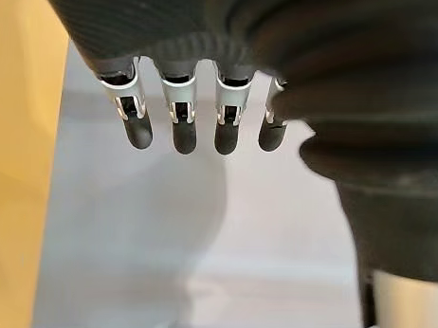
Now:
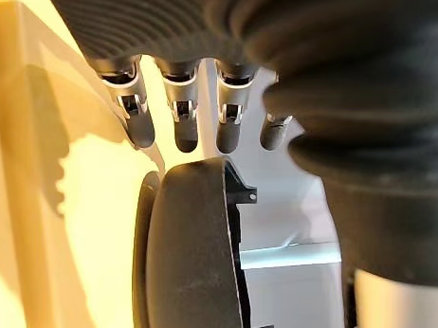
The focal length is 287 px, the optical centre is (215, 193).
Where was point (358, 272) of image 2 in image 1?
on the gripper
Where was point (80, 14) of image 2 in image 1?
on the gripper
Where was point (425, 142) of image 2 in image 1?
on the gripper
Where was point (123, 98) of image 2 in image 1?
on the gripper
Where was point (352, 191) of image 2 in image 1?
on the gripper
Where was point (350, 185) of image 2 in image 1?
on the gripper
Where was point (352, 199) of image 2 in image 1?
on the gripper
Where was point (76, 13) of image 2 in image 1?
on the gripper
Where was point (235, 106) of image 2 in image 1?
on the gripper
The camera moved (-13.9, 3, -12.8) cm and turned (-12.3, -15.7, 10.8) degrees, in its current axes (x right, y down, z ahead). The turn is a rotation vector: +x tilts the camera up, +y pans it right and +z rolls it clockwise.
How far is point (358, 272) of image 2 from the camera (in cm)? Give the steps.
Match in image 1: it moves with the camera, so can't triangulate
Estimated depth ≈ 6.8 cm
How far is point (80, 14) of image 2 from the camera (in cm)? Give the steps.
Match in image 1: it moves with the camera, so can't triangulate
Estimated depth ≈ 7.5 cm
